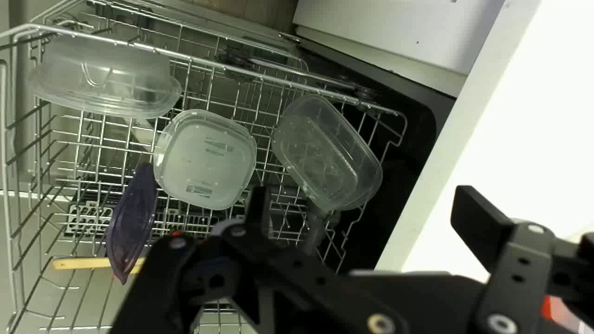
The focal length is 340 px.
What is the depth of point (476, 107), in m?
0.316
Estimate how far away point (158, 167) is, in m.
0.541
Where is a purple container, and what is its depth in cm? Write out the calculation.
Position in the image: (135, 220)
Edge pixels: (113, 273), (152, 165)
Size in pixels = √((152 − 113)² + (273 − 165)²) = 115 px
Real size ≈ 17.2 cm
Depth = focal length × real size / size in pixels = 340 × 17.2 / 115 = 50.9 cm
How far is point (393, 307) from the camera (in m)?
0.084
